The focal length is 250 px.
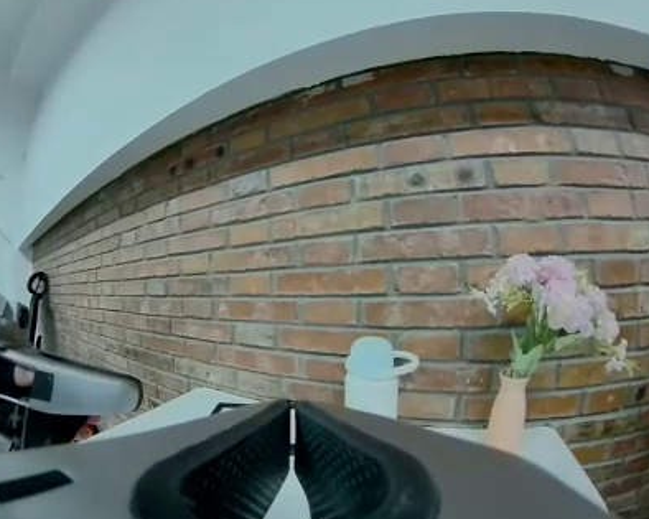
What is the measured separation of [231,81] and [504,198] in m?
0.53

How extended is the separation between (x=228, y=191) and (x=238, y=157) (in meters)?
0.09

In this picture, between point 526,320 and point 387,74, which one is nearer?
point 526,320

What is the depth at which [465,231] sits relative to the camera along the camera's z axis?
0.39m

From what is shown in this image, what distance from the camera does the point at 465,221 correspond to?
0.39 metres

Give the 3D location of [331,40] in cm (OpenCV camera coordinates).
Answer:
(2.0, -35.7, 33.5)

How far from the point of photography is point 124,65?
56.4 cm

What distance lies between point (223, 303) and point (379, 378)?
0.39m

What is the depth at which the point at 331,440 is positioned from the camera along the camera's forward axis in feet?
0.26

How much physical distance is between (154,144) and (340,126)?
0.50 meters

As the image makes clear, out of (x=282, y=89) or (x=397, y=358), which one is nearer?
(x=397, y=358)

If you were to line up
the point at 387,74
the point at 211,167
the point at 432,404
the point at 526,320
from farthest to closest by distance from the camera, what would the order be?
1. the point at 211,167
2. the point at 387,74
3. the point at 432,404
4. the point at 526,320

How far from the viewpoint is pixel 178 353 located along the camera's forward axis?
1.972 feet

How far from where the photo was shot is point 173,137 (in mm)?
550

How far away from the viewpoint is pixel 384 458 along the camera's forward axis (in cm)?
6.1

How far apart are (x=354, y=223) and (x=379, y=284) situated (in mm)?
119

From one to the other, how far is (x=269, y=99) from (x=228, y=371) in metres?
0.63

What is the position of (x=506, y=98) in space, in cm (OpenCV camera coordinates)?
(33.7, -29.5, 36.5)

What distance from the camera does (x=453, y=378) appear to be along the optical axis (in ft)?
1.27

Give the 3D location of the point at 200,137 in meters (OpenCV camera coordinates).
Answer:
(-0.334, -0.340, 0.597)

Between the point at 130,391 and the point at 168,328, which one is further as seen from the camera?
the point at 168,328

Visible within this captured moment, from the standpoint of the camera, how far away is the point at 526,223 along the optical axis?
0.36m

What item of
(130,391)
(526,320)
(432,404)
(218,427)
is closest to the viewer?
(218,427)
